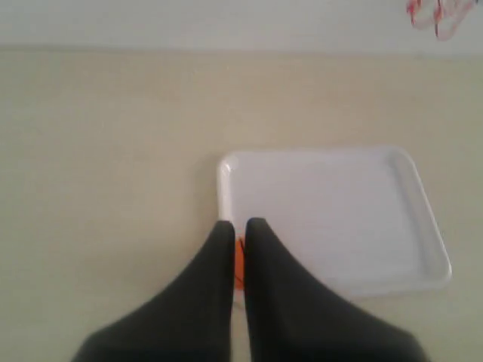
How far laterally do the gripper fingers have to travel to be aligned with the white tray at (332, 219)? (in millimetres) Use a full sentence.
The TCP must translate sideways to align with the white tray at (332, 219), by 114mm to the right.
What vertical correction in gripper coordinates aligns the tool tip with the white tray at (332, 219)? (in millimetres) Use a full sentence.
The TCP, moving up or down in the gripper's own frame to center on the white tray at (332, 219), needs to go 157mm down.
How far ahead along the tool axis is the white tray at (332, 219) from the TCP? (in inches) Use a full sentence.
Counting only the direction the gripper points, the white tray at (332, 219) is ahead of the jaw tips by 12.3in.
